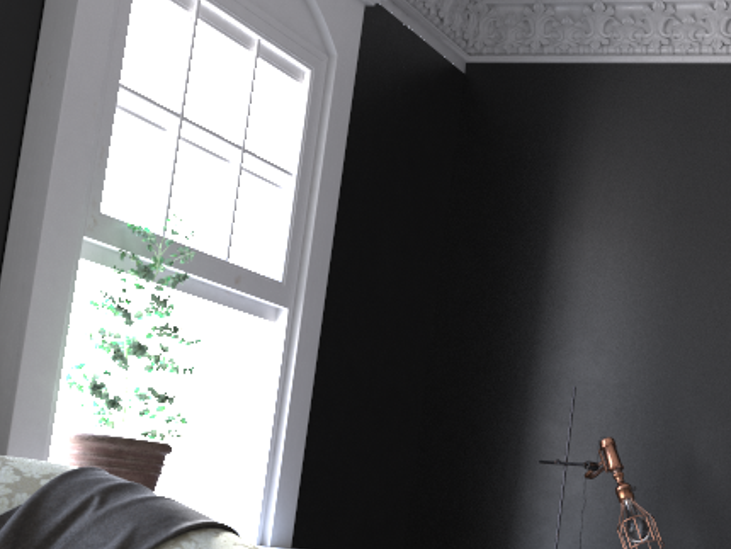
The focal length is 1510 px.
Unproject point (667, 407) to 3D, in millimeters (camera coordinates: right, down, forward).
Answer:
(1466, 644, 7220)

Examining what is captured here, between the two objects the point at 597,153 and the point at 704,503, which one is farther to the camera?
the point at 597,153

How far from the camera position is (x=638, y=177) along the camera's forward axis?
7.52m

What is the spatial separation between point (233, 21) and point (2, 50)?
3.91 feet

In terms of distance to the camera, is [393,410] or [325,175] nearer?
[325,175]

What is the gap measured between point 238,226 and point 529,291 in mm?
2101

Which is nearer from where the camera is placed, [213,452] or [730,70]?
[213,452]

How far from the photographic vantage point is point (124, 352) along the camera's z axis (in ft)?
17.4

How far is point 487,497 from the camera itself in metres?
7.55

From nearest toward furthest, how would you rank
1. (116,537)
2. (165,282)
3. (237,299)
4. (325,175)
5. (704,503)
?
(116,537) < (165,282) < (237,299) < (325,175) < (704,503)

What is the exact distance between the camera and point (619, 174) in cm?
757

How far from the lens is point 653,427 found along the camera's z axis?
7230 mm

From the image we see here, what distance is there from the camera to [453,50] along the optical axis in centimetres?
792

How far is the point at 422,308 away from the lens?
777 cm

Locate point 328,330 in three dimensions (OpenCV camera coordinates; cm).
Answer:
(-16, 26, 692)

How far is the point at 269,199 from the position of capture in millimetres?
6262

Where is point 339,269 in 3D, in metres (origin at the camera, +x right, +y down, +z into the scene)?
(-0.12, -0.02, 6.98)

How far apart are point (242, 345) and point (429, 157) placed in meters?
1.73

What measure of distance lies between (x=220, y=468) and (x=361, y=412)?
968 mm

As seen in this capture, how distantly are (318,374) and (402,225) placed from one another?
1043 millimetres

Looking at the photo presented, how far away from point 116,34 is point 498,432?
3.17 meters

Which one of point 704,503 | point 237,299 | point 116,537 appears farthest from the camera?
point 704,503

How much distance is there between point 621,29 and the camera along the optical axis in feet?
25.1
